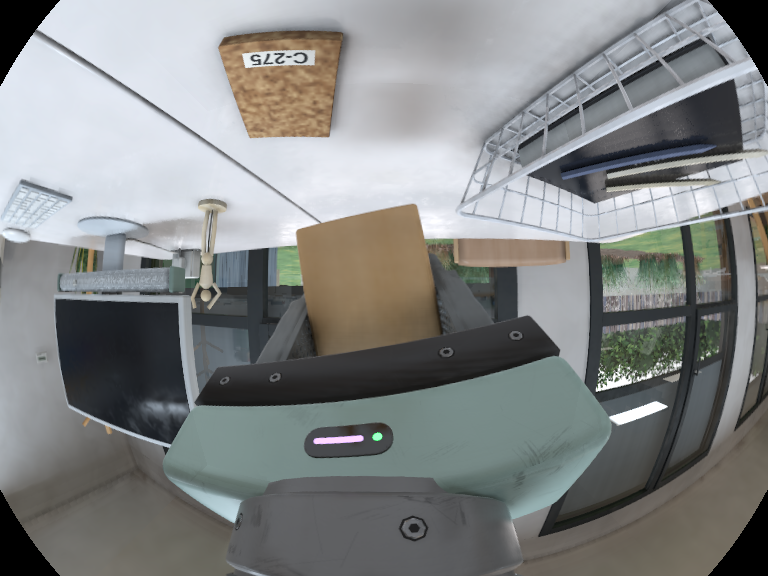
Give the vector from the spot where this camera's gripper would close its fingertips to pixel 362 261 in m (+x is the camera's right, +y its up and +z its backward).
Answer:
(-0.005, 0.007, 0.058)

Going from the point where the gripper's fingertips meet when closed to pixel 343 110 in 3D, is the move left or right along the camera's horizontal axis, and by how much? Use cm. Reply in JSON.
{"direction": "left", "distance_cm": 2.8}

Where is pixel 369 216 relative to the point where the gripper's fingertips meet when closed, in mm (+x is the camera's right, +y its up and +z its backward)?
(-1, 30, 58)

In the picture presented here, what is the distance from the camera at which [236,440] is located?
4.9 centimetres

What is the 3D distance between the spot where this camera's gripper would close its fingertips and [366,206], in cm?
28.1

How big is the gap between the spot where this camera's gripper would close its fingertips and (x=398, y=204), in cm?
27.5

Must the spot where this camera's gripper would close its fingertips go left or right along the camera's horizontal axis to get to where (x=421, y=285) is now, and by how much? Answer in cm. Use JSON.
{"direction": "right", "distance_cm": 2.4}

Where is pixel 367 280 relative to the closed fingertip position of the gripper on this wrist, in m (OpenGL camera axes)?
(-0.002, -0.002, 0.059)

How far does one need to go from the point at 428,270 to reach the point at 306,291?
62mm

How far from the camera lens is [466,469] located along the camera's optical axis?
1.43 inches

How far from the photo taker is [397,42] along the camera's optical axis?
110 millimetres

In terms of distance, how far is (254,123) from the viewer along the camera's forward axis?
168 millimetres

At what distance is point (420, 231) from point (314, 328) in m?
0.072

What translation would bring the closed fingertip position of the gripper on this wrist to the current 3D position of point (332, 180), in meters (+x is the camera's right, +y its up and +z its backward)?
(-0.063, 0.137, -0.137)

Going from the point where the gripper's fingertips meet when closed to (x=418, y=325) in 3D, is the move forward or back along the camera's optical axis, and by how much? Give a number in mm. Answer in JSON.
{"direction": "back", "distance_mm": 61}

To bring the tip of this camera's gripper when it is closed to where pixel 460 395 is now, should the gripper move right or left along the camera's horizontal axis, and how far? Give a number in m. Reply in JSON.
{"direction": "right", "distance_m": 0.023}

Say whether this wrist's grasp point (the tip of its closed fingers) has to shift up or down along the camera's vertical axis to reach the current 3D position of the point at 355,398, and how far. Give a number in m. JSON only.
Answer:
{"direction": "down", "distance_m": 0.033}

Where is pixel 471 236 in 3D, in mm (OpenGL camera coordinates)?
(228, 134, -646)

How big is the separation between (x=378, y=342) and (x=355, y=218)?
6.3cm

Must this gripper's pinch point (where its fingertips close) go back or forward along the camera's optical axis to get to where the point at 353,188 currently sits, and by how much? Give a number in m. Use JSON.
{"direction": "forward", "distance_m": 0.167}
